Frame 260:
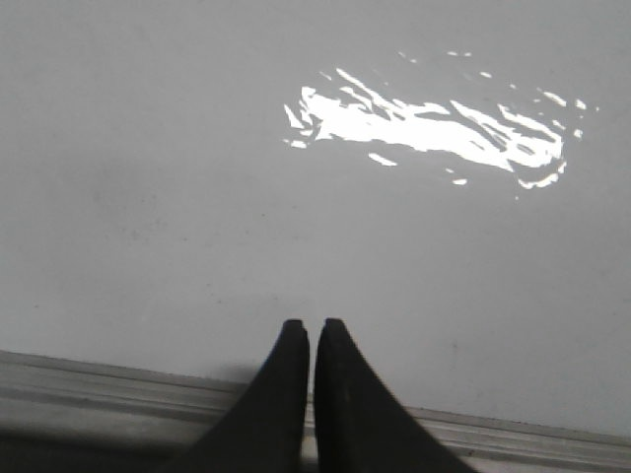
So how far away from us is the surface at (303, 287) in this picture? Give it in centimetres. 15.2
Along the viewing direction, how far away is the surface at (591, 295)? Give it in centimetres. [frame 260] 16.9
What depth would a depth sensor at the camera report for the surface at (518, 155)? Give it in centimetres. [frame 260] 17.3
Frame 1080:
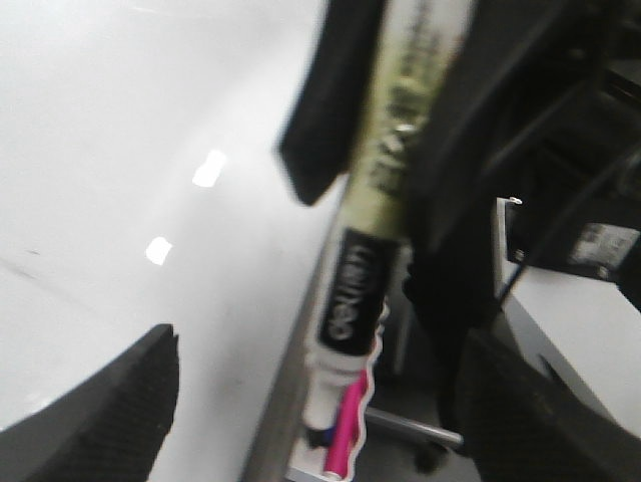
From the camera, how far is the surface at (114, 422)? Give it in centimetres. 8.1
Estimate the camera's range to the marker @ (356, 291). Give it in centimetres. 9.9
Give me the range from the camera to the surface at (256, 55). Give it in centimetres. 31.3
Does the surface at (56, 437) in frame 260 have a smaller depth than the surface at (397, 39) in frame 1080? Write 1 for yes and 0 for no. 0
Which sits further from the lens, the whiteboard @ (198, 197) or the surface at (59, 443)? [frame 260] whiteboard @ (198, 197)
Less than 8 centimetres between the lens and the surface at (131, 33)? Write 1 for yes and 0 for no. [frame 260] 0
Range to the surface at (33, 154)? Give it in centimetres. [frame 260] 14.5
